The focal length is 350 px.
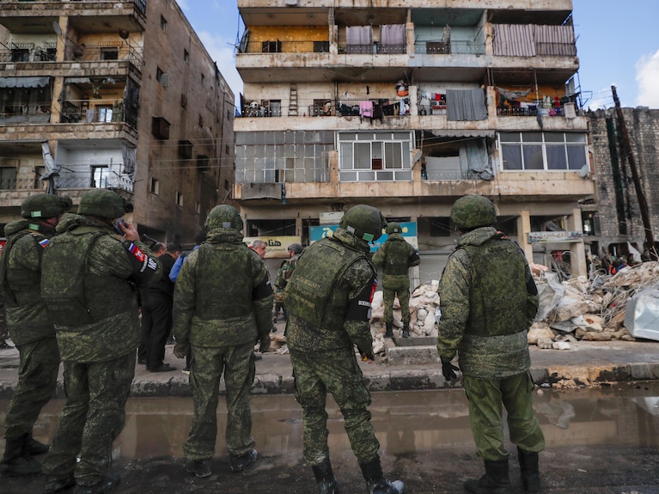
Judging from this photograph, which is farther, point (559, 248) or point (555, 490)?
point (559, 248)

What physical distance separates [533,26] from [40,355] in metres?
21.8

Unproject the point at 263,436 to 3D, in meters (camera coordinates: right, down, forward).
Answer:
(-0.62, 1.79, 3.32)

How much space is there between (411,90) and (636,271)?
1170 cm

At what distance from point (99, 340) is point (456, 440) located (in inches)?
119

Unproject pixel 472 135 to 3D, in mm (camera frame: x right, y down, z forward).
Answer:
(6419, -5014, 15661)

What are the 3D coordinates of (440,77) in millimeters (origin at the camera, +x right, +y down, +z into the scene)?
(5491, -8360, 17256)

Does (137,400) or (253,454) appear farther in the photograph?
(137,400)

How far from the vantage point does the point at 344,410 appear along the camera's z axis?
7.54 feet

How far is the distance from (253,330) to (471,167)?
614 inches

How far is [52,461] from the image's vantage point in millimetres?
2397

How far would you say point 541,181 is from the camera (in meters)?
15.4

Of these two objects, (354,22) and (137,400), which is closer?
(137,400)

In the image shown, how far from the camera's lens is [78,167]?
17665 mm

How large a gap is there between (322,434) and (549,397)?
133 inches

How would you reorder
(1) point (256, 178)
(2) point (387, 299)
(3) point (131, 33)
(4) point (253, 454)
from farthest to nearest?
(3) point (131, 33) → (1) point (256, 178) → (2) point (387, 299) → (4) point (253, 454)

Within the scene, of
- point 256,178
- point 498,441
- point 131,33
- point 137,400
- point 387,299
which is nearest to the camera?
point 498,441

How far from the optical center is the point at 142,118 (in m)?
18.6

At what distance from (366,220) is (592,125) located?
111 ft

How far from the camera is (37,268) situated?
2.77 meters

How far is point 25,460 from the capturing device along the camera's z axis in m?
2.73

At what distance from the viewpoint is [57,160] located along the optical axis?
55.9 feet

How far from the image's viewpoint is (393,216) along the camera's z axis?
16483 mm
